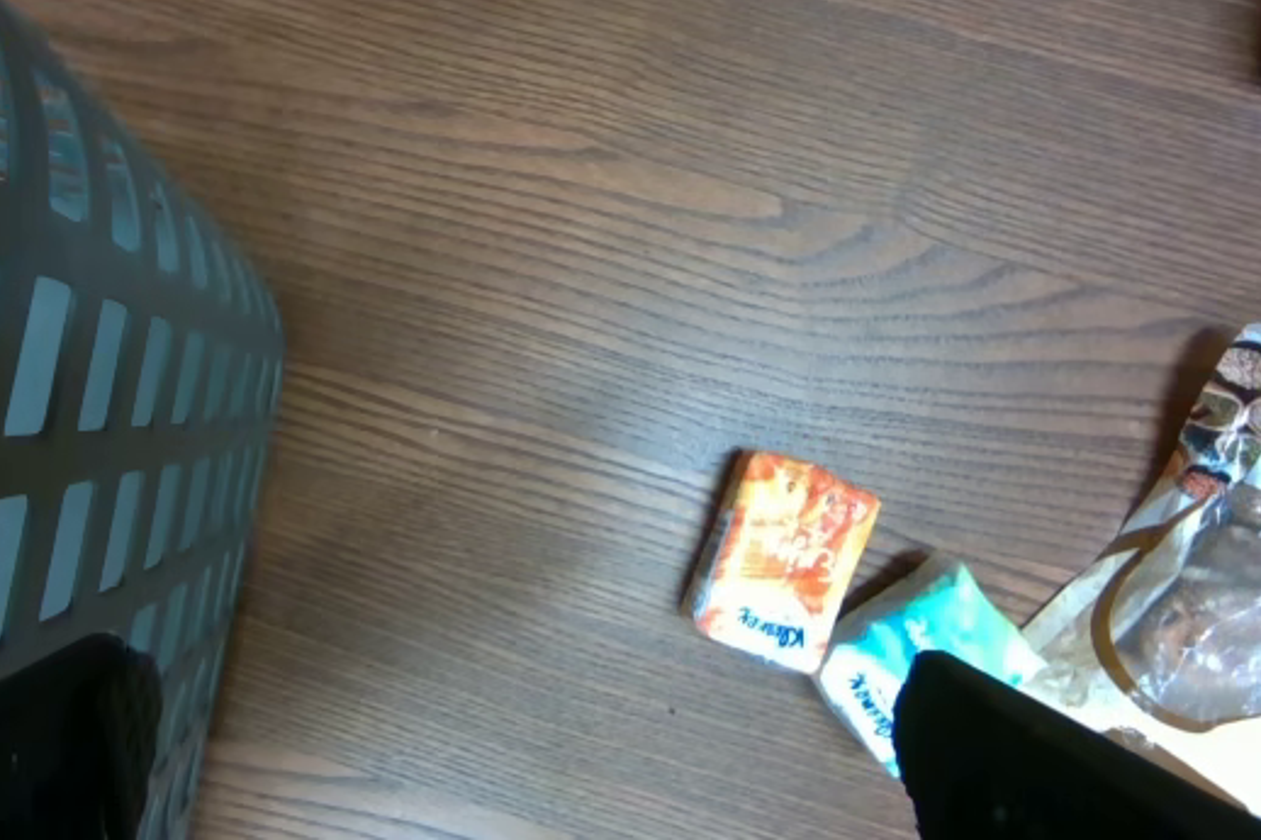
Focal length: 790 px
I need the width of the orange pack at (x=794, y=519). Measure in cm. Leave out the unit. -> 5.4
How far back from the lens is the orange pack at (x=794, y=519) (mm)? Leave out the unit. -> 308
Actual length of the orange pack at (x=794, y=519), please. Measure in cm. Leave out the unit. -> 7.7
